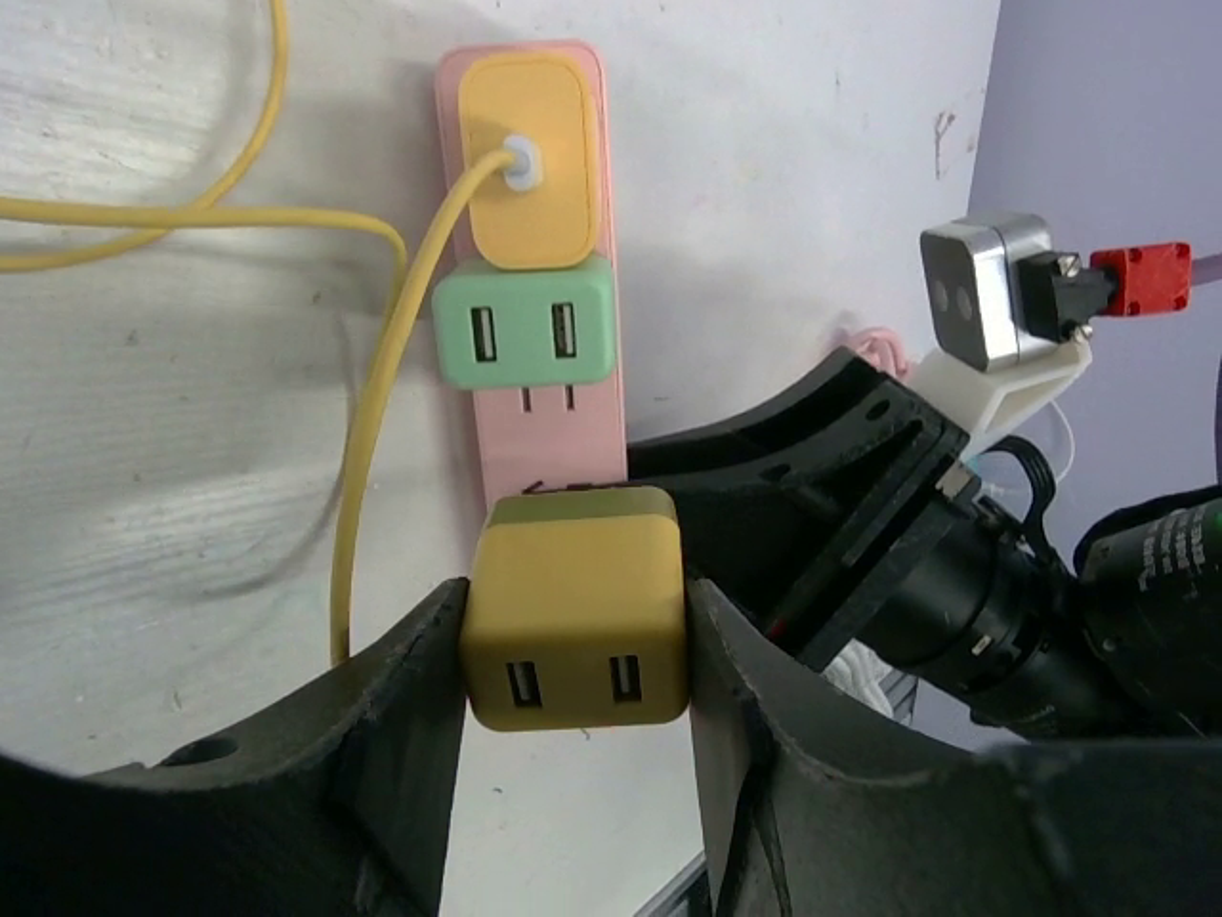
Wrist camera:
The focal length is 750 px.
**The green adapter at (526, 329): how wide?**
~2.7 centimetres.

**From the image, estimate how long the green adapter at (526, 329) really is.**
~4.2 centimetres.

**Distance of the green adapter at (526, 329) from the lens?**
~17.3 centimetres.

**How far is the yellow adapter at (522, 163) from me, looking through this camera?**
~15.8 centimetres.

